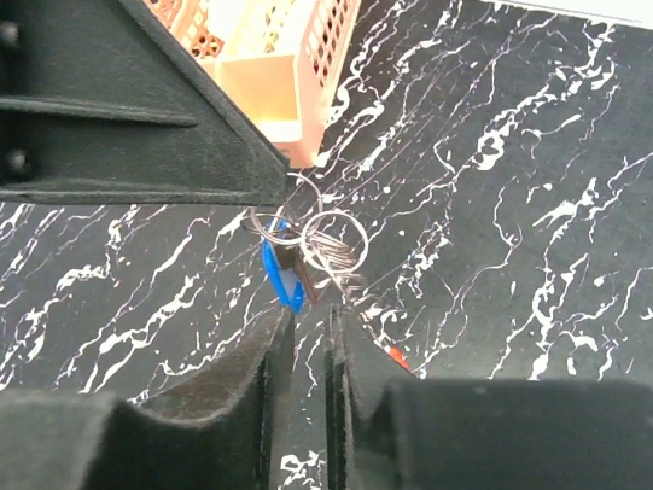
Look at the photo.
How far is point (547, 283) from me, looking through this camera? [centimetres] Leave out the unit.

35.3

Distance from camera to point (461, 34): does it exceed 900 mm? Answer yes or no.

No.

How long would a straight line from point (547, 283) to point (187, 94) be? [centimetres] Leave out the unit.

30.8

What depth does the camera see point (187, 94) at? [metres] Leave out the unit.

0.135

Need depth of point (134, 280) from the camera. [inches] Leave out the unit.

18.8

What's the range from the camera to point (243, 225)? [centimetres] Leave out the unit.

46.7

